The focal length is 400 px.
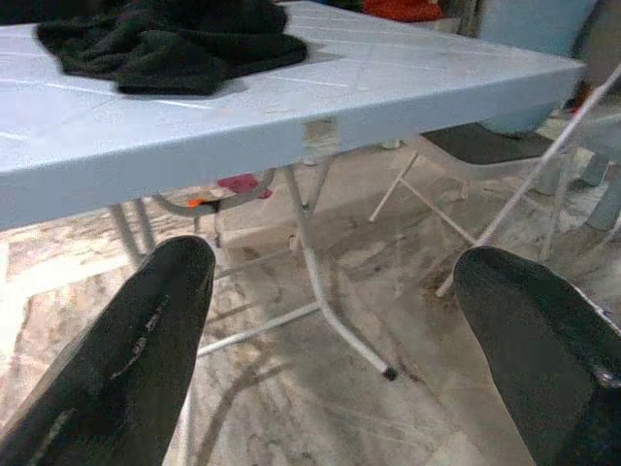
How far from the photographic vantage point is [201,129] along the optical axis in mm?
312

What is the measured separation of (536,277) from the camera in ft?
0.248

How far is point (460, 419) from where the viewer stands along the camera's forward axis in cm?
86.4

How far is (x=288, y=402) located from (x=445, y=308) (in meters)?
0.499

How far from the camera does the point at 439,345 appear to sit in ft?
3.288

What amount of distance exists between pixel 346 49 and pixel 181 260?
0.543 meters

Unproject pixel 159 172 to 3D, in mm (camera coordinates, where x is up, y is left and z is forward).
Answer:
(46, 117, 303)

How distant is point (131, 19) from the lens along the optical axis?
385 mm

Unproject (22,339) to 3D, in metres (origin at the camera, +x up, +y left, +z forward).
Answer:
(-0.276, 0.748, 1.018)

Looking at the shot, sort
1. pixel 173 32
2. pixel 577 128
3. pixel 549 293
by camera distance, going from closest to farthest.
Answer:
1. pixel 549 293
2. pixel 173 32
3. pixel 577 128

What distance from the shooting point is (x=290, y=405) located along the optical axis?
89.2 centimetres

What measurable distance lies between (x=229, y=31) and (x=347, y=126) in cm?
19.0

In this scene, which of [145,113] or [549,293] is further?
[145,113]

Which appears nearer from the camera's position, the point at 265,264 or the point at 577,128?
the point at 577,128

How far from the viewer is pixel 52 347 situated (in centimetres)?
100.0

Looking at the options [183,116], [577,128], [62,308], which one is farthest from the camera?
[62,308]

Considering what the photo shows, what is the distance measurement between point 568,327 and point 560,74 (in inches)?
20.97

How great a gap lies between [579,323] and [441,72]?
1.484 ft

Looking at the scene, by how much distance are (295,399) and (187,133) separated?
756 millimetres

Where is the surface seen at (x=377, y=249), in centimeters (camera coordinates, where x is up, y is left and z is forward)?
(-5.4, -21.5, 129.0)

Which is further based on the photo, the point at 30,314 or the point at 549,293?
the point at 30,314

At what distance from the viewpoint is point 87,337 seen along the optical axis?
63 millimetres

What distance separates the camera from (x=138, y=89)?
375 millimetres
